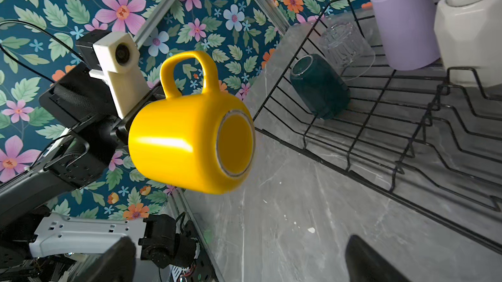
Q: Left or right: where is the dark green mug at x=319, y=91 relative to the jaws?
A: With respect to the fingers, the dark green mug at x=319, y=91 is located on the right.
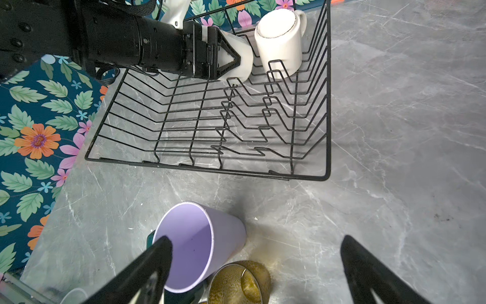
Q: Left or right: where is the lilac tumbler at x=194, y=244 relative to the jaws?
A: With respect to the fingers, the lilac tumbler at x=194, y=244 is located on the left.
